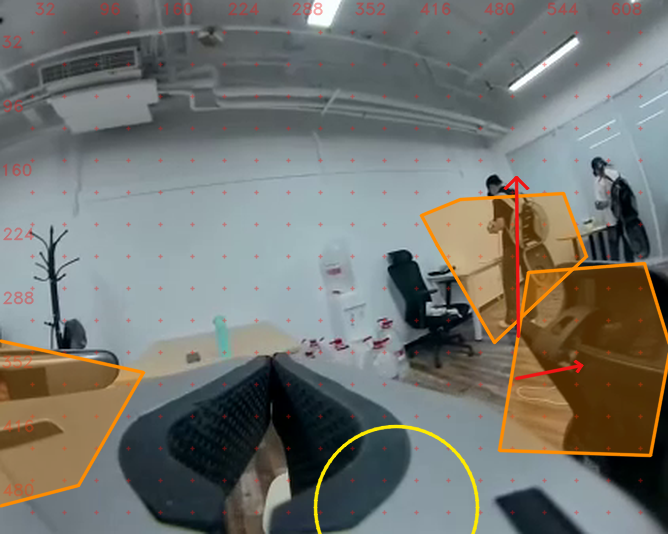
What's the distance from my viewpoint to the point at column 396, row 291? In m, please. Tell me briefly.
Depth: 3.12 m.

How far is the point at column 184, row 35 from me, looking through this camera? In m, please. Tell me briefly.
Roughly 1.48 m from the viewpoint.

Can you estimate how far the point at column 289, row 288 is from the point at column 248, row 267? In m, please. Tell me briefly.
~0.49 m

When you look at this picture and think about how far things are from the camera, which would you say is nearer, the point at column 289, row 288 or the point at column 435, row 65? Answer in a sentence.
The closer one is the point at column 289, row 288.

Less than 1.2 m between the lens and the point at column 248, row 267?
no

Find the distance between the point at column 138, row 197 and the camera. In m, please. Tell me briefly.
Approximately 1.91 m.

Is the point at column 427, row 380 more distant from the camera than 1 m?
yes

